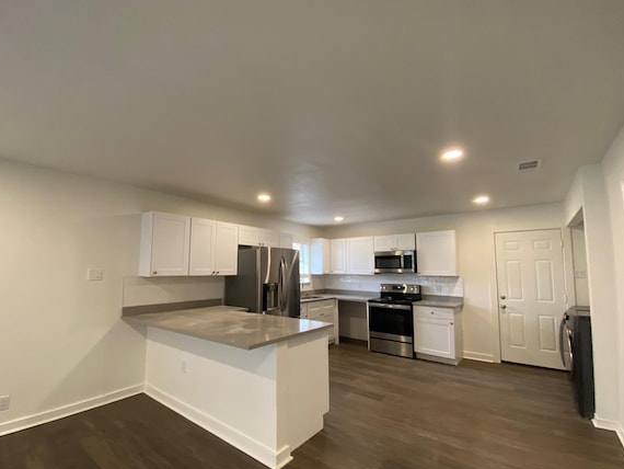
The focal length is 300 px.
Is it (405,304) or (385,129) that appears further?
(405,304)

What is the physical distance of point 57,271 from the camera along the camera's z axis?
111 inches

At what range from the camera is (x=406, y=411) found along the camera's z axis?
3016mm

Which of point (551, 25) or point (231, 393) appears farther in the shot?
point (231, 393)

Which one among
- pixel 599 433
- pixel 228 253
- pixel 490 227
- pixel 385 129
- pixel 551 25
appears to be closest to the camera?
pixel 551 25

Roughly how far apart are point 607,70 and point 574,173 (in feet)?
6.47

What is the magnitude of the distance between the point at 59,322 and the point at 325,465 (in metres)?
2.81

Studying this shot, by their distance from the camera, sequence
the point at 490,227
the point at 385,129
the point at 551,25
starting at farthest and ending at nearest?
the point at 490,227, the point at 385,129, the point at 551,25

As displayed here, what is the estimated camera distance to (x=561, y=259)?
448 centimetres

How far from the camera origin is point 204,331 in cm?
251

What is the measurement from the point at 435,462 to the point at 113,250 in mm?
3647

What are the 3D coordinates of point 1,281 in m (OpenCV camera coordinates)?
(-2.77, 0.42, 2.50)

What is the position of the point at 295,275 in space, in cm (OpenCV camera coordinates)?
(-28, 67, 474)

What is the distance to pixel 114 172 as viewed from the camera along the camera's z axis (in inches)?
117

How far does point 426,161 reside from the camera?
274 cm

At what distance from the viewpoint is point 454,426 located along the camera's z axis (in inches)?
108

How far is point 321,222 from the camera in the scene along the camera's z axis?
6.08m

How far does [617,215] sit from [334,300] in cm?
414

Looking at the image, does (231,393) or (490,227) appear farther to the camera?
(490,227)

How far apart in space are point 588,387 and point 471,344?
2053mm

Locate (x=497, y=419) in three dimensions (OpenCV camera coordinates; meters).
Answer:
(1.79, 1.80, 2.92)

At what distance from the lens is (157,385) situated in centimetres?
327

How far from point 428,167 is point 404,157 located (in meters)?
0.39
